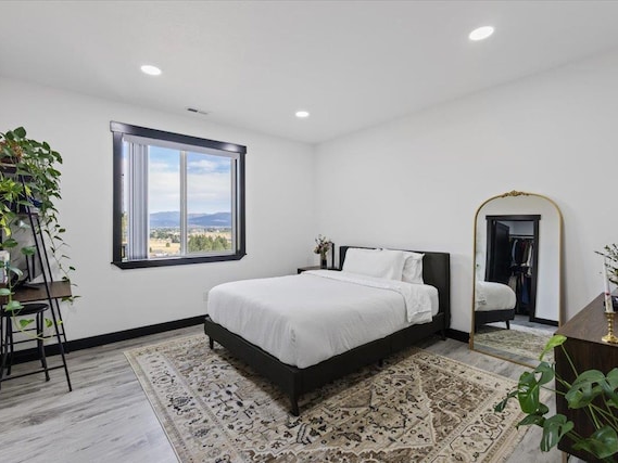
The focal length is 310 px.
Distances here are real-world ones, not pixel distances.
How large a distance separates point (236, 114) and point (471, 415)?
3.86 m

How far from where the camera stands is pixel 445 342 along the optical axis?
3.49 meters

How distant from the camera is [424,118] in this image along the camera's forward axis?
12.4 ft

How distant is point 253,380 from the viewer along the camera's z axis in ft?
8.58

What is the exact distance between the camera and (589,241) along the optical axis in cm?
263

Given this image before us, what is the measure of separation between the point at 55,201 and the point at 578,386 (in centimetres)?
422

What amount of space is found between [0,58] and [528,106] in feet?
15.4

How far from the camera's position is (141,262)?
12.0 feet

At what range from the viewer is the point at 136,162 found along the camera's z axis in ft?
12.3

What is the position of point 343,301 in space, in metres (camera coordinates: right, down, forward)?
(0.29, 0.59, 2.60)

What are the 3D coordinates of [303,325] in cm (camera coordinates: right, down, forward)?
(-4, 66, 219)

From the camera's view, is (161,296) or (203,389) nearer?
(203,389)

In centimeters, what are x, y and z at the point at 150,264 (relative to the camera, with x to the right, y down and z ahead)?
(-192, 39, 374)

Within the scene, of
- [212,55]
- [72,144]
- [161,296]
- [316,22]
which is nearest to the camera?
[316,22]

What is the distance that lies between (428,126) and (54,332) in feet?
15.3

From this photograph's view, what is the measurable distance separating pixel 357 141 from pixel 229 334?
10.7 ft

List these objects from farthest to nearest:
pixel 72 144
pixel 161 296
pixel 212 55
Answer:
pixel 161 296 → pixel 72 144 → pixel 212 55

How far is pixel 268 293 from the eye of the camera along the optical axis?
9.30 feet

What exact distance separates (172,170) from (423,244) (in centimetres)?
336

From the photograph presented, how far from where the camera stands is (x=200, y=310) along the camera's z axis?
4.14 meters

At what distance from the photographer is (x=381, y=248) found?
4.27m

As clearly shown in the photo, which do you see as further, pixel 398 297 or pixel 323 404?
pixel 398 297

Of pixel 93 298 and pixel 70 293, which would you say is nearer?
pixel 70 293
